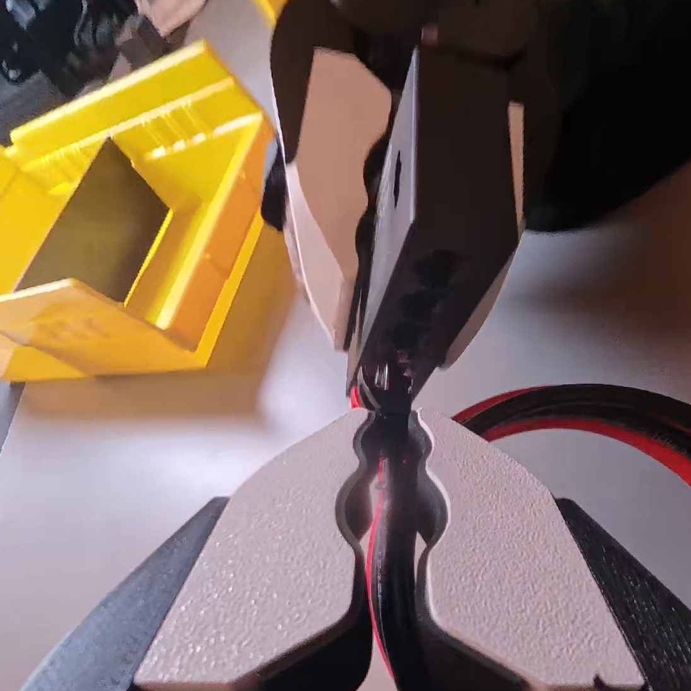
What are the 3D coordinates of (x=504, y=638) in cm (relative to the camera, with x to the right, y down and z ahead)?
(2.2, 4.0, 6.1)

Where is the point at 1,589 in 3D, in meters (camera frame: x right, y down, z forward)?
(-0.233, 0.171, 0.346)

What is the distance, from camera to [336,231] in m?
0.162

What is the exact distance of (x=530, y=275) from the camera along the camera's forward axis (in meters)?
0.284

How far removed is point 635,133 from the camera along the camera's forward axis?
11.05 inches

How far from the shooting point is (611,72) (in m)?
0.281

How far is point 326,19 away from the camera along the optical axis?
18.7 centimetres

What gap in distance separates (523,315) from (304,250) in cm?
14.9

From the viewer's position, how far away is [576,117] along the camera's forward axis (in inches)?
11.48

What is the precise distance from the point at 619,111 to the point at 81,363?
396mm

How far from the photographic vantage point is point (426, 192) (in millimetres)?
114

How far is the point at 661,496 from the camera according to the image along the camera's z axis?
183 mm

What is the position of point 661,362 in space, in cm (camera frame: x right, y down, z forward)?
(14.2, 0.9, 21.7)

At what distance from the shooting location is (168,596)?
72mm
